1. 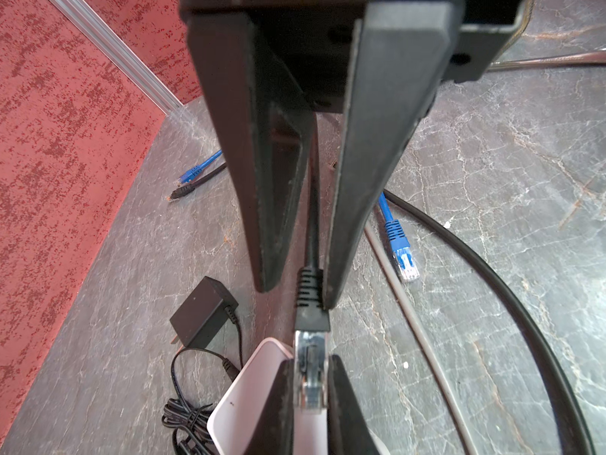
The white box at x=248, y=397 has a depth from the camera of 17.3 cm.
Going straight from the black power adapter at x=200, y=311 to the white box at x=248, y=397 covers 8.6 cm.
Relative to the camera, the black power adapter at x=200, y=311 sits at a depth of 22.9 cm.
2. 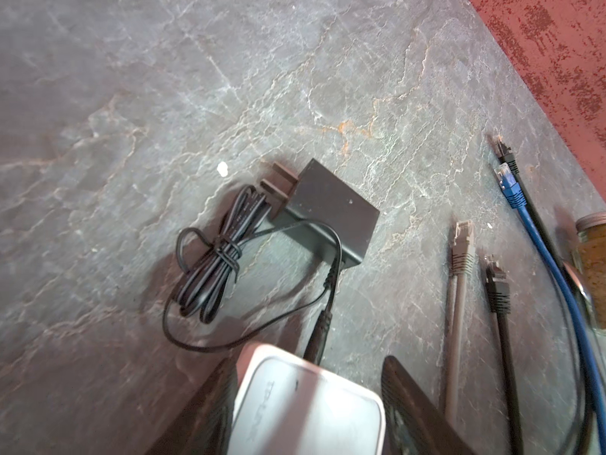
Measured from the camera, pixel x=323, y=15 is 21.4 cm away.
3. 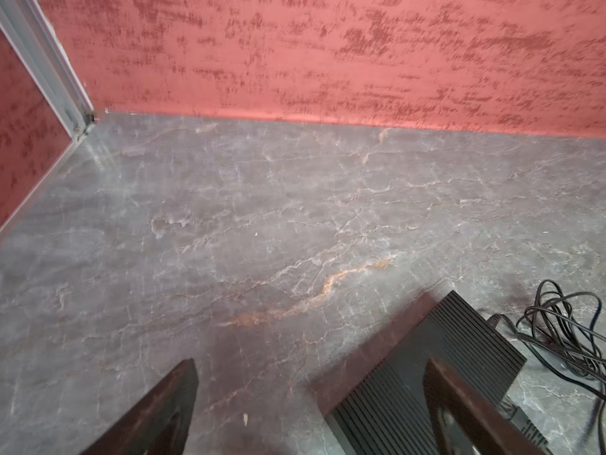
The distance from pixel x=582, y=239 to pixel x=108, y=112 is 65.7 cm.
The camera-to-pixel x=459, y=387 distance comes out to 7.4 cm.
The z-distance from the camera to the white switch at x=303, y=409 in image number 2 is 8.6 cm.
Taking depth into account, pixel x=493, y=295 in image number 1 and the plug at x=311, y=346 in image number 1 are 13.2 cm apart.
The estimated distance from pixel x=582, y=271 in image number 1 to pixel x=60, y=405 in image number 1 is 49.6 cm.
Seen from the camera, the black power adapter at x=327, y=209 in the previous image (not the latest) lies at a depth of 13.3 cm.
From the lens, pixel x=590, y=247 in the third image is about 29.7 cm away.
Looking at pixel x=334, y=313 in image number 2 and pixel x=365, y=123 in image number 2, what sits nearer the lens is pixel x=334, y=313 in image number 2.
